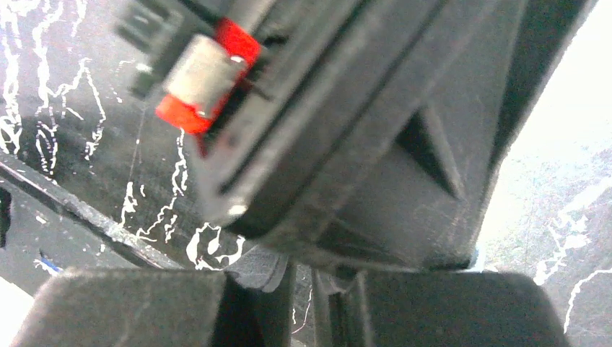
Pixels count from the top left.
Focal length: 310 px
The estimated depth of the spot at pixel [92, 22] from the camera is 20.8 centimetres.
Between the spot at pixel [213, 241] and the spot at pixel [460, 259], the one lying at greater depth is the spot at pixel [213, 241].
Along the camera's viewing axis, the spot at pixel [479, 289] is 3.2 centimetres out.
The depth of the spot at pixel [191, 114] is 4.9 centimetres.
The camera is separated from the spot at pixel [164, 189] by 23.0 centimetres.
